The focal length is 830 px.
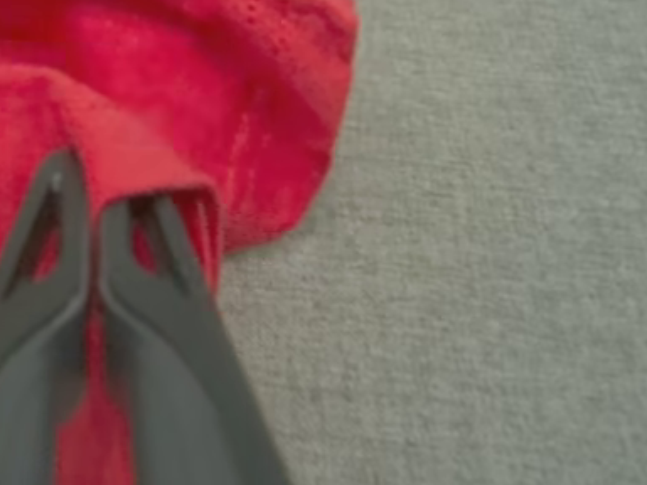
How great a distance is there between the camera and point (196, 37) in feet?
0.45

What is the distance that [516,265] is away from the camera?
16.7 centimetres

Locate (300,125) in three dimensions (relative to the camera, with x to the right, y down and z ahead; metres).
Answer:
(-0.003, -0.019, 0.143)

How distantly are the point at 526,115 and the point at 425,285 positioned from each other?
0.165 feet

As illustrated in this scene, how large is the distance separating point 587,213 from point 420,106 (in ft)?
0.12

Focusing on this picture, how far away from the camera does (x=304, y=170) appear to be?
14.9cm

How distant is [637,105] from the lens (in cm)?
19.7

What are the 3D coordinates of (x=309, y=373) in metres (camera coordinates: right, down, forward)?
(-0.003, 0.021, 0.146)

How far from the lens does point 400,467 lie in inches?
5.57

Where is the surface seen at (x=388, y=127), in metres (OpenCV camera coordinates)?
(0.013, -0.024, 0.179)

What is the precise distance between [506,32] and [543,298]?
70 mm

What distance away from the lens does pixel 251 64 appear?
13.8 centimetres

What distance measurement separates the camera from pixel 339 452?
14.0 centimetres

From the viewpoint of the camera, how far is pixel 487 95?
190mm

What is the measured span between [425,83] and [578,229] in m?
0.04

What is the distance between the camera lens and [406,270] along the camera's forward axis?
0.16m
